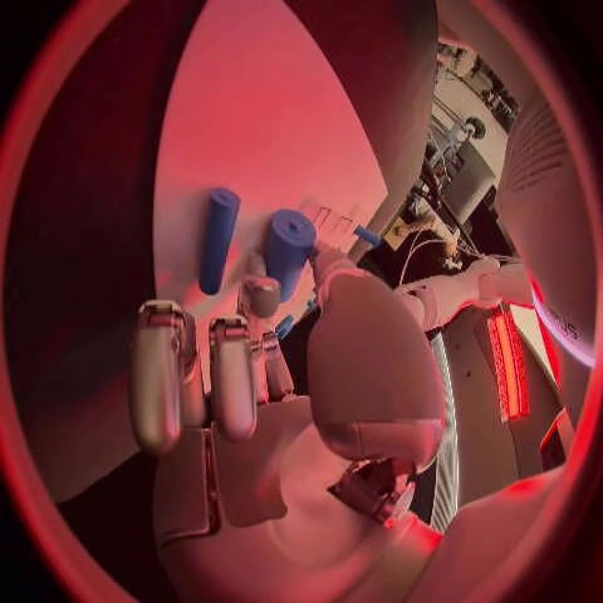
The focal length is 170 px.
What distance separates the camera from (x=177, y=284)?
0.086m

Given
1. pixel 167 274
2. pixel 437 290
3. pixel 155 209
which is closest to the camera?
pixel 155 209

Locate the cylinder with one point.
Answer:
(287,248)

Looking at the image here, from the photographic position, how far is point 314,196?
0.136 meters

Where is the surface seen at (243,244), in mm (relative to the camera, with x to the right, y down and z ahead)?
(-38, -31, 111)

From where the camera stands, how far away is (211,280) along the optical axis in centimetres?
8.5

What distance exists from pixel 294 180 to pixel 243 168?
4.3 centimetres

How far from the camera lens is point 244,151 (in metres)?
0.067

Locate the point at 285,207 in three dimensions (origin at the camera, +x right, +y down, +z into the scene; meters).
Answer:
(-0.009, -0.056, 0.119)

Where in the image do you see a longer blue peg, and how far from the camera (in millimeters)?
(219, 238), 70 millimeters

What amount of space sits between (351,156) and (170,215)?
14.9 centimetres

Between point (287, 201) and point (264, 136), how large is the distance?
4.8cm

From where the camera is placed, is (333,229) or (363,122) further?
(333,229)

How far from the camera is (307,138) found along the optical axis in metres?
0.087

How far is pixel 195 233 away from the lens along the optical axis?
0.076m

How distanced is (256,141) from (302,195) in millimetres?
60

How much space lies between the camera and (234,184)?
7.5 centimetres

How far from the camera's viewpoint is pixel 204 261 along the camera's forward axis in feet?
0.259

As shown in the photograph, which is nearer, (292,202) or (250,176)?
(250,176)
